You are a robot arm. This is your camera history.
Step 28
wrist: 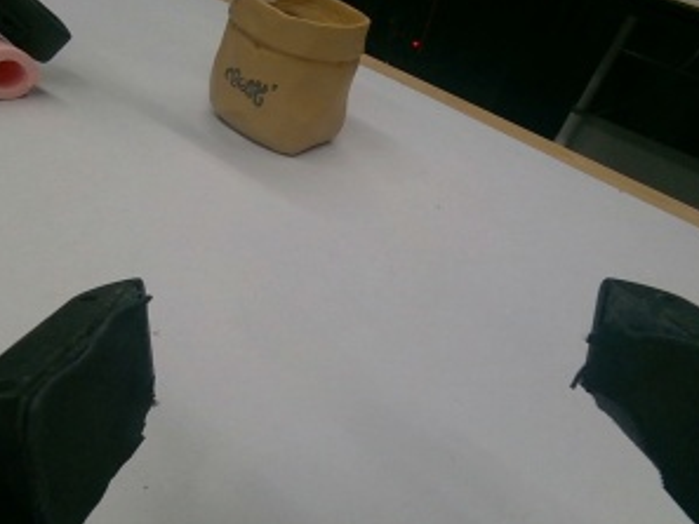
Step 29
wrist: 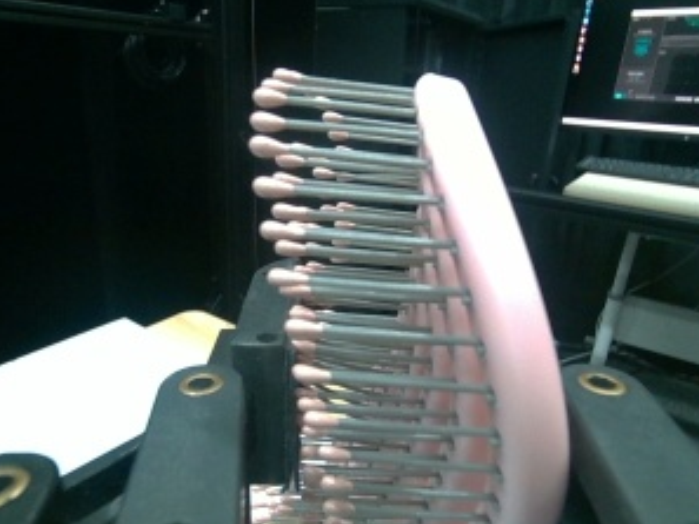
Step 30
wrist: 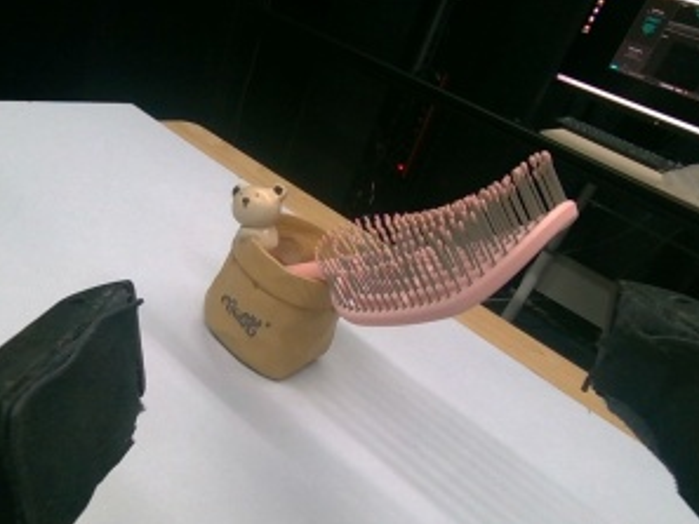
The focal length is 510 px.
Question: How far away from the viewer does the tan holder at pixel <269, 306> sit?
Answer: about 28.5 cm

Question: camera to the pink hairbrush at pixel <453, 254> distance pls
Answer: about 19.3 cm

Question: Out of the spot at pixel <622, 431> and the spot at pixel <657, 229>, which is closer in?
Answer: the spot at pixel <622, 431>

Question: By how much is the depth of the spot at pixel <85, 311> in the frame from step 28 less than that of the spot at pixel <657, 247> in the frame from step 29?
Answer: 138.0 cm

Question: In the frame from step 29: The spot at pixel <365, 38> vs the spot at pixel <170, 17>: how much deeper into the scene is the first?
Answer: about 25.4 cm

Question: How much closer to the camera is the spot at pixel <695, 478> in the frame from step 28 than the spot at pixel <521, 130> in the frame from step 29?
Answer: 146.1 cm

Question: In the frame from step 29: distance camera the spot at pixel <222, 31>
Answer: about 124.0 cm

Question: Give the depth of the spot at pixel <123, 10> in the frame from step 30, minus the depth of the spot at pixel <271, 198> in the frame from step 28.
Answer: 94.7 cm

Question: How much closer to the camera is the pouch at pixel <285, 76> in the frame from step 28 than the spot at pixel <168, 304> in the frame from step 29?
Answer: 116.8 cm

